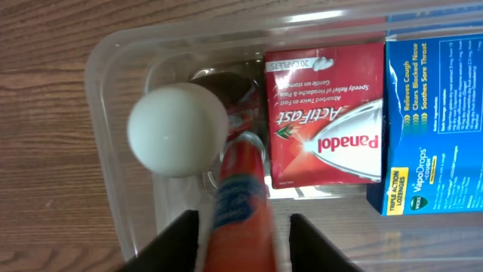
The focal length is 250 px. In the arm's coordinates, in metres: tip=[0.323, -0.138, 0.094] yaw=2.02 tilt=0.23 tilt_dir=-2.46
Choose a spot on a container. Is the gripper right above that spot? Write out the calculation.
Container: at (148, 57)
Spot straight below the gripper: (248, 150)
Gap right in the picture ≈ -0.075 m
Gap up in the picture ≈ 0.070 m
Picture right, in the arm's axes = (cos(yaw), sin(yaw)) = (cos(2.02), sin(2.02)) = (-0.434, 0.901)
Picture up, in the arm's axes = (-sin(yaw), cos(yaw)) = (-0.901, -0.434)
Move = gap right × picture right + gap up × picture up = -0.075 × (-0.434, 0.901) + 0.070 × (-0.901, -0.434) = (-0.031, -0.098) m
New position = tip + move = (0.323, -0.138) + (-0.031, -0.098) = (0.292, -0.236) m
Length of the move = √((-0.031)² + (-0.098)²) = 0.103 m
Lined up (within 0.02 m)? 0.103 ≥ 0.02, so no
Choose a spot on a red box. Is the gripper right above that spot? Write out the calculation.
Red box: at (324, 80)
Spot straight below the gripper: (248, 150)
Gap right in the picture ≈ 0.046 m
Gap up in the picture ≈ 0.054 m
Picture right, in the arm's axes = (cos(yaw), sin(yaw)) = (cos(2.02), sin(2.02)) = (-0.434, 0.901)
Picture up, in the arm's axes = (-sin(yaw), cos(yaw)) = (-0.901, -0.434)
Move = gap right × picture right + gap up × picture up = 0.046 × (-0.434, 0.901) + 0.054 × (-0.901, -0.434) = (-0.069, 0.018) m
New position = tip + move = (0.323, -0.138) + (-0.069, 0.018) = (0.254, -0.120) m
Length of the move = √((-0.069)² + 0.018²) = 0.071 m
Lined up (within 0.02 m)? 0.071 ≥ 0.02, so no
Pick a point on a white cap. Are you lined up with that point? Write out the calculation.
White cap: at (178, 117)
Spot straight below the gripper: (248, 150)
Gap right in the picture ≈ -0.017 m
Gap up in the picture ≈ 0.043 m
Picture right, in the arm's axes = (cos(yaw), sin(yaw)) = (cos(2.02), sin(2.02)) = (-0.434, 0.901)
Picture up, in the arm's axes = (-sin(yaw), cos(yaw)) = (-0.901, -0.434)
Move = gap right × picture right + gap up × picture up = -0.017 × (-0.434, 0.901) + 0.043 × (-0.901, -0.434) = (-0.031, -0.034) m
New position = tip + move = (0.323, -0.138) + (-0.031, -0.034) = (0.292, -0.172) m
Length of the move = √((-0.031)² + (-0.034)²) = 0.046 m
Lined up (within 0.02 m)? 0.046 ≥ 0.02, so no
